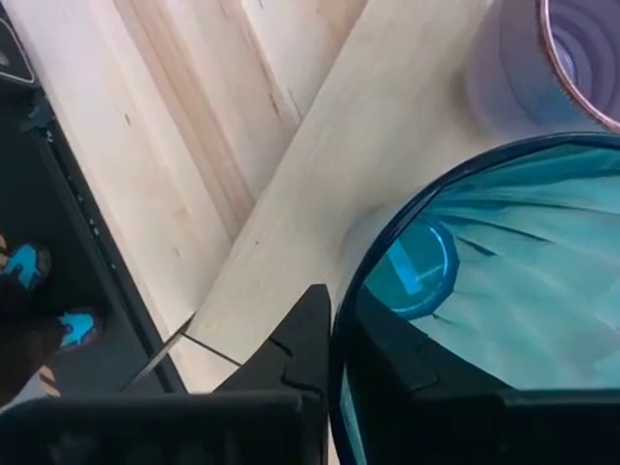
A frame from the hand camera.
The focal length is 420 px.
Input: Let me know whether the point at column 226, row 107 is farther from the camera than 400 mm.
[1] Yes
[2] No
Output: 2
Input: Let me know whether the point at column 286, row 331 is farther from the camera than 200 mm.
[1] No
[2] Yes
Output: 1
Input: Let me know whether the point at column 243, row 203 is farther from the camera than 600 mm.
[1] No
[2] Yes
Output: 1
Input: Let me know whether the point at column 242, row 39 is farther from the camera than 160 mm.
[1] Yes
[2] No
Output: 1
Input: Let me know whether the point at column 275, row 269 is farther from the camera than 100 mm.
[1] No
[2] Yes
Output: 2
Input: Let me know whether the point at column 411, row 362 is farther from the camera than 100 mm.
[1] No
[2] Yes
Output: 1
